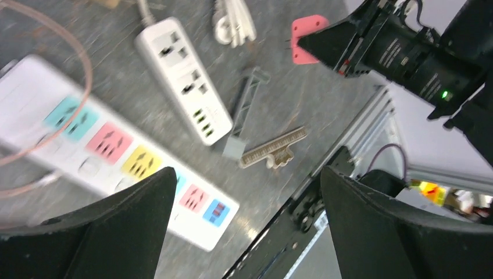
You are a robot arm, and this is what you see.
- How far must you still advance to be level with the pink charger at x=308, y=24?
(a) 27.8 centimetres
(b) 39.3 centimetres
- a
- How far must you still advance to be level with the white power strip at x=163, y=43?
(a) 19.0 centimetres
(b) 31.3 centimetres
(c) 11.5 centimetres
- a
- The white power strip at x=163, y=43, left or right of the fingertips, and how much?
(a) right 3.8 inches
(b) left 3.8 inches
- b
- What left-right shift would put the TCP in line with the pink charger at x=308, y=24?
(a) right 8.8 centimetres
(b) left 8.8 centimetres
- a
